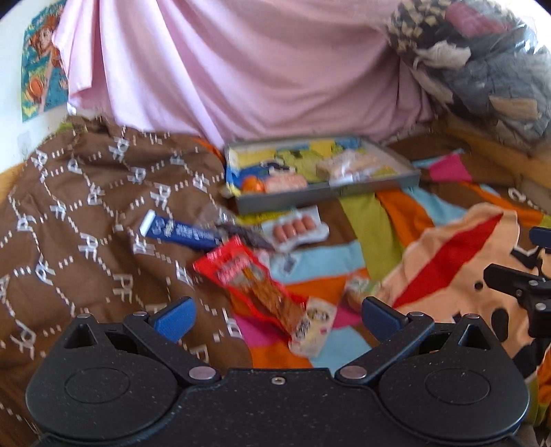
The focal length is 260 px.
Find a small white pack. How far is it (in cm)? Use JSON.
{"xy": [313, 330], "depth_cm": 27.3}
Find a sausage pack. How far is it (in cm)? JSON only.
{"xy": [296, 228], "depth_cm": 37.3}
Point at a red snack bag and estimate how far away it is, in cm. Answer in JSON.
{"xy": [248, 279], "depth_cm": 29.6}
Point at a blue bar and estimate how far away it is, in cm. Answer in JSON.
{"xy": [183, 233], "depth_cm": 31.7}
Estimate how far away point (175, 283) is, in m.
0.227
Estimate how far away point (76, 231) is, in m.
0.249
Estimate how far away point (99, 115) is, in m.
0.372
